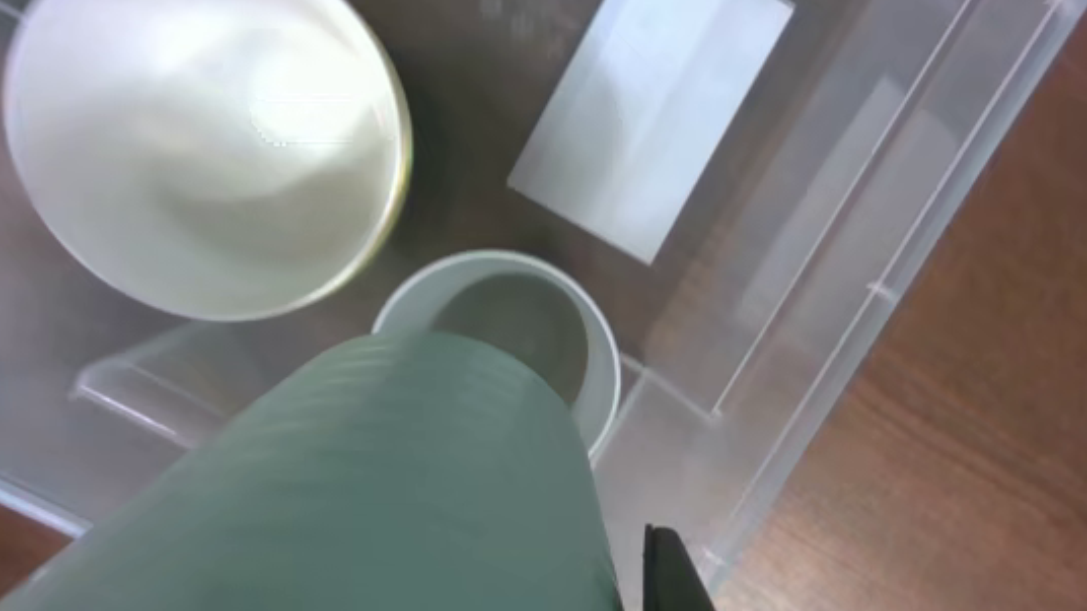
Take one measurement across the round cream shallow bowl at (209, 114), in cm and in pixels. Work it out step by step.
Actual size ≈ 12.9 cm
Edge pixels: (9, 142), (410, 142)
Apparent size = 410 - 9 = 401 px
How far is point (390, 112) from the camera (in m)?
0.219
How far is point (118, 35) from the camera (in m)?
0.223
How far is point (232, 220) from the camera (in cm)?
25.2
